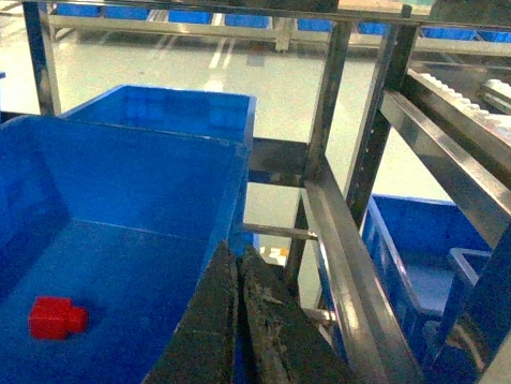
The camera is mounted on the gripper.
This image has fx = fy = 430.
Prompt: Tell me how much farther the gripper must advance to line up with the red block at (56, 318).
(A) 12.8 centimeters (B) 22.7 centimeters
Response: B

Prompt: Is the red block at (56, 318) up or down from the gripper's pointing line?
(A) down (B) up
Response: A

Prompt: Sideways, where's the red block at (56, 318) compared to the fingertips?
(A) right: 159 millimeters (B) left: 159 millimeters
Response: B

